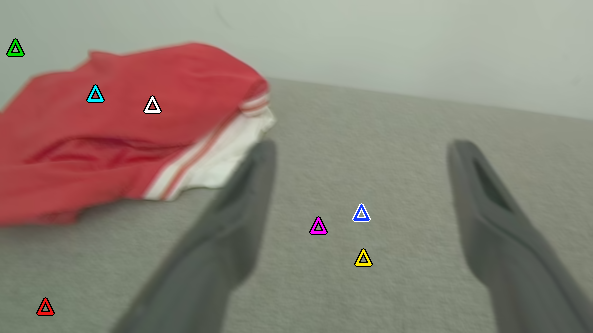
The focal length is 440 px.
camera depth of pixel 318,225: 30.1 cm
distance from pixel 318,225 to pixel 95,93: 18.2 cm
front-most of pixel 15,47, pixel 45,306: pixel 45,306
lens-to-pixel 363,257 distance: 28.2 cm
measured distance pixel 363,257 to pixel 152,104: 18.3 cm
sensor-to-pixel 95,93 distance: 31.9 cm
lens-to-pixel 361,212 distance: 31.1 cm
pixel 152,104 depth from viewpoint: 32.5 cm
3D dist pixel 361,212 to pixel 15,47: 67.9 cm
